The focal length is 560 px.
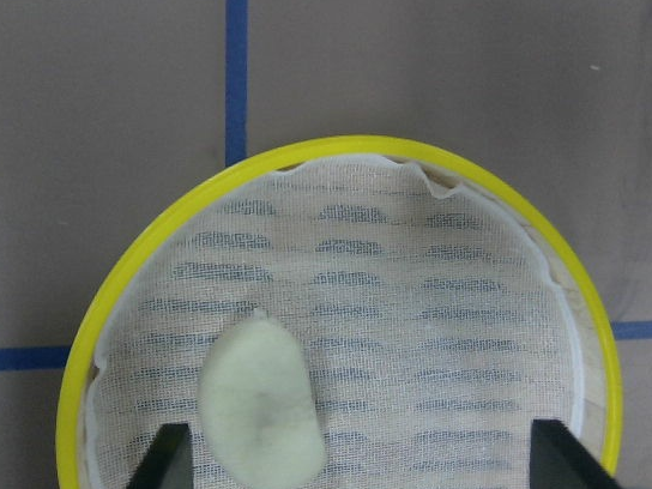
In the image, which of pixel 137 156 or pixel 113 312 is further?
pixel 137 156

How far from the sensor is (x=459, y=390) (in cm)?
26.3

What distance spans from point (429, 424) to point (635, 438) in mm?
134

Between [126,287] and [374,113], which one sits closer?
[126,287]

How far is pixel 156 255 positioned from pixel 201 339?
42 millimetres

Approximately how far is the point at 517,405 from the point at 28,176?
0.246 meters

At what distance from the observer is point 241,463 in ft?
0.775

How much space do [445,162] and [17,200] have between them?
18.3 cm

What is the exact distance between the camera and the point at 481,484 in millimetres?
268

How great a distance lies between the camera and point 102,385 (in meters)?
0.229

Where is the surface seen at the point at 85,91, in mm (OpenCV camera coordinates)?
(-105, -67, 240)

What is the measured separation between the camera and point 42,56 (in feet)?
0.773

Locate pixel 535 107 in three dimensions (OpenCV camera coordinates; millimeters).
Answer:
(107, -70, 286)

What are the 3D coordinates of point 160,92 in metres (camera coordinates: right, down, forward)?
(-0.074, -0.068, 0.247)

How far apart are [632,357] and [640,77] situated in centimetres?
15.1

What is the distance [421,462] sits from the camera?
0.855ft

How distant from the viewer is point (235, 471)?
237 mm

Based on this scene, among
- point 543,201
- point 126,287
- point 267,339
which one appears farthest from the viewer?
point 543,201

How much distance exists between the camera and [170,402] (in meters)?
0.239

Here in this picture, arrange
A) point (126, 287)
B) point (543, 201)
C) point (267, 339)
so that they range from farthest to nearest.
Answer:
point (543, 201)
point (267, 339)
point (126, 287)

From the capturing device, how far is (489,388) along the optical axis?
0.872ft

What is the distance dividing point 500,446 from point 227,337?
14.1cm
